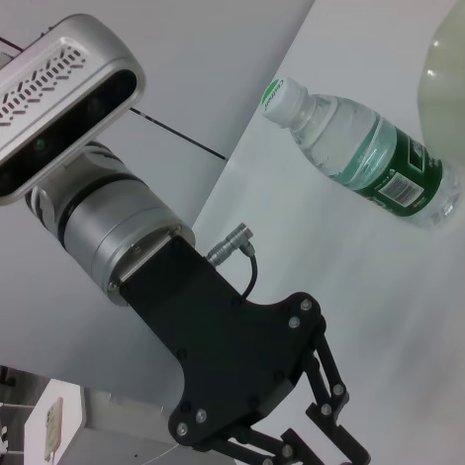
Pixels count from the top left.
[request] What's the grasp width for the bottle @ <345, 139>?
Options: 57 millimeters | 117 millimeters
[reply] 57 millimeters
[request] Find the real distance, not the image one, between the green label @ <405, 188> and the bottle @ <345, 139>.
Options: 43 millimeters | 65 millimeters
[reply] 65 millimeters
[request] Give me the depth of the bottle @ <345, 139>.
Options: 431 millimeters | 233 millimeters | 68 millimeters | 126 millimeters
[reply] 431 millimeters
